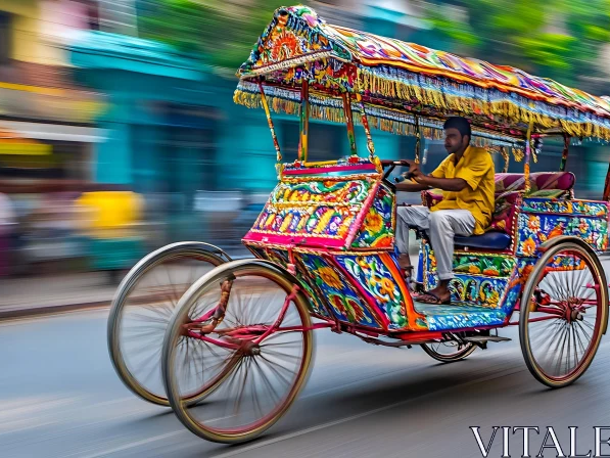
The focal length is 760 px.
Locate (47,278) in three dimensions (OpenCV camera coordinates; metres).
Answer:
(-3.37, 0.65, 10.03)

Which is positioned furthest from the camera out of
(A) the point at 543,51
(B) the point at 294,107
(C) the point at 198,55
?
(A) the point at 543,51

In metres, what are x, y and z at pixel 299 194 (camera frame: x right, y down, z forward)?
(-0.03, -0.22, 4.84)

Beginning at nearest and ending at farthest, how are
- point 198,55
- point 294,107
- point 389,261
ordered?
1. point 389,261
2. point 294,107
3. point 198,55

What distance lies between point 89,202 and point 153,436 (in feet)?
21.6

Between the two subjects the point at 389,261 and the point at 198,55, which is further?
the point at 198,55

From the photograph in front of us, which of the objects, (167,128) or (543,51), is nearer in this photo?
(167,128)

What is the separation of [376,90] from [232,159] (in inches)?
424

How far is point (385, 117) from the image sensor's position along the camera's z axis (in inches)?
236

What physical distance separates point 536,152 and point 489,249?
5.40 ft

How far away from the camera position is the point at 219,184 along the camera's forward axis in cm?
1470

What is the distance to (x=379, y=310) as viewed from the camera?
14.5ft

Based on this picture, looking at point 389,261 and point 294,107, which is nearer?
point 389,261

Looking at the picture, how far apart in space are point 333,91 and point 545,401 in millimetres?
2509

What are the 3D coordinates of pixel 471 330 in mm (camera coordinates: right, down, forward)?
(1136, 693, 5115)

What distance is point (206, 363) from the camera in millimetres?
4287

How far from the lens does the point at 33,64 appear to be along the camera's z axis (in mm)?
13031

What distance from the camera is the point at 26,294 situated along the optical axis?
30.7ft

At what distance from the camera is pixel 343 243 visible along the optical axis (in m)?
4.31

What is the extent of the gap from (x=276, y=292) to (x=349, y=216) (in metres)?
0.62

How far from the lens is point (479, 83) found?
4.91 meters

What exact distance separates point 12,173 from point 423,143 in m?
6.85

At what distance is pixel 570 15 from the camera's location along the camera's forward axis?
721 inches
